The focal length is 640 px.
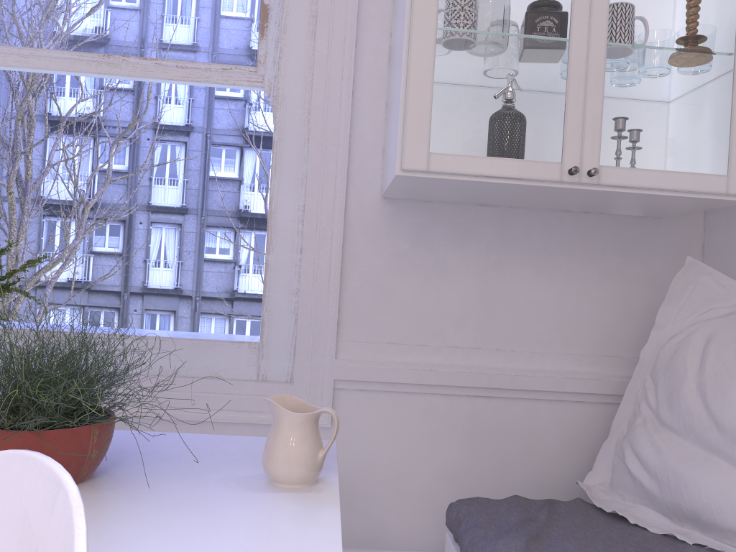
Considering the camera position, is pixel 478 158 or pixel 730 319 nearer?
pixel 478 158

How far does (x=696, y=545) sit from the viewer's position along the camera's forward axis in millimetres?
1321

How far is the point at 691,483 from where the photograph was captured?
137cm

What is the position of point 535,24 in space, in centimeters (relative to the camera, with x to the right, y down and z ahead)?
(37, -56, 142)

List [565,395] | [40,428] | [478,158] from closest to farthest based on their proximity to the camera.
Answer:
[40,428]
[478,158]
[565,395]

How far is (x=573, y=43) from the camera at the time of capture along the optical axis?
55.9 inches

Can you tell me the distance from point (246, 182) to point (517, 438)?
3.75 m

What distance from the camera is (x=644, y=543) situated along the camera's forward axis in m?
1.35

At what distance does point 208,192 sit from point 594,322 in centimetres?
384

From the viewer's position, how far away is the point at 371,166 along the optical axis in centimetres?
179

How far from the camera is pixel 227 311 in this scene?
5062mm

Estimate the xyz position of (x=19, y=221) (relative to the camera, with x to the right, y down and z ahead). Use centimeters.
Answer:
(-186, -29, 341)

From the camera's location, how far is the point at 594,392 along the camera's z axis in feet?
5.91

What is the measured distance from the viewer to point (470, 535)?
4.48 feet

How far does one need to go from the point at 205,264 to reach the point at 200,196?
0.54 meters

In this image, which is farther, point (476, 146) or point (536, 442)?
point (536, 442)

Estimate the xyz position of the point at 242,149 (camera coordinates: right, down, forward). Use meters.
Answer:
(-1.00, -1.00, 5.08)

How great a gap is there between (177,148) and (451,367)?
3909mm

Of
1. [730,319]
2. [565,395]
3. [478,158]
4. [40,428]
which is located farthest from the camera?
[565,395]

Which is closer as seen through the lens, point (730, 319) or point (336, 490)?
point (336, 490)

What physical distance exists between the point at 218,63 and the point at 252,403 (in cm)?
101

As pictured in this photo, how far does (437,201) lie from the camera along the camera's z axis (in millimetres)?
1799

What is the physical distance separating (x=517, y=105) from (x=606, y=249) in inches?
24.6
